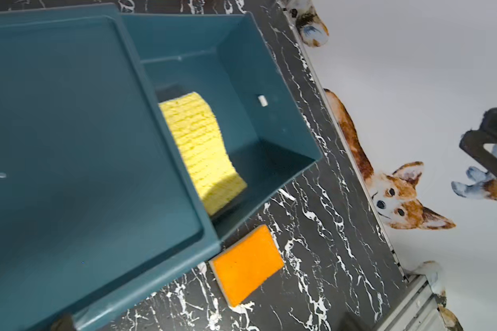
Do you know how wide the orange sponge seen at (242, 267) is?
72 mm

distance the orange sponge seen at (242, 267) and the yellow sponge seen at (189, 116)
248 mm

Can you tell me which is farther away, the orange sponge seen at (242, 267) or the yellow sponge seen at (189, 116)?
the orange sponge

